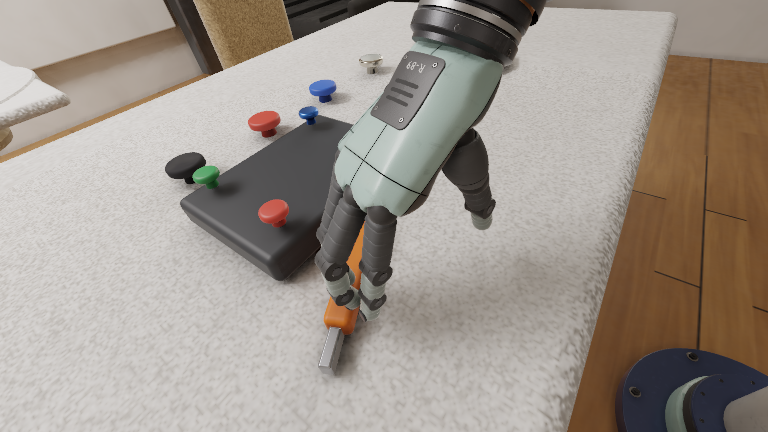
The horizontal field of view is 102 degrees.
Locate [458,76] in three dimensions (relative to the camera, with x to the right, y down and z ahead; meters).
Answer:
(0.036, -0.067, 0.151)

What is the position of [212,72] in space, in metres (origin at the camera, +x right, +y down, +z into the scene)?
(-1.696, -1.419, 3.079)

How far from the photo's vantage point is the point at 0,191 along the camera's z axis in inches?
17.56

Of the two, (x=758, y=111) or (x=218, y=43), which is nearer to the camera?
(x=218, y=43)

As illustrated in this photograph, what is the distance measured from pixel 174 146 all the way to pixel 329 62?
1.245 ft

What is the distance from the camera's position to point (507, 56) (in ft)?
0.512

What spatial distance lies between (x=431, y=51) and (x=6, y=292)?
0.455 m

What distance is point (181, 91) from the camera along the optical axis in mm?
663

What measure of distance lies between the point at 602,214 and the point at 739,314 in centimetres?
117.1

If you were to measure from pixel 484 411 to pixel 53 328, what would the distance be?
364mm

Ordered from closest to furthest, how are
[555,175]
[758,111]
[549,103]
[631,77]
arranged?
[555,175]
[549,103]
[631,77]
[758,111]

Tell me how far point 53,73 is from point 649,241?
3887mm

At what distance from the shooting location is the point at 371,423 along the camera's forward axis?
0.200 meters

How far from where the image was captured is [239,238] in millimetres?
283

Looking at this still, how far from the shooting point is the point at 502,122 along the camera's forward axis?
1.466 feet

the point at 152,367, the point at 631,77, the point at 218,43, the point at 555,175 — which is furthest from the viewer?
the point at 218,43

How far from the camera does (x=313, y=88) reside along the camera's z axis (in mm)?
532

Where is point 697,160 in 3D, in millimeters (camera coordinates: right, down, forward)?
(1524, -270, 1513)

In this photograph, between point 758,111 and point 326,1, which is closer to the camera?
point 758,111

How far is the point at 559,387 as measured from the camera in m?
0.207

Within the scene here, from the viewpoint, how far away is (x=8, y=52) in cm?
206.8

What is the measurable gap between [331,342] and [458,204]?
0.193 meters

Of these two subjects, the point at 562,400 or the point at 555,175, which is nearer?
the point at 562,400
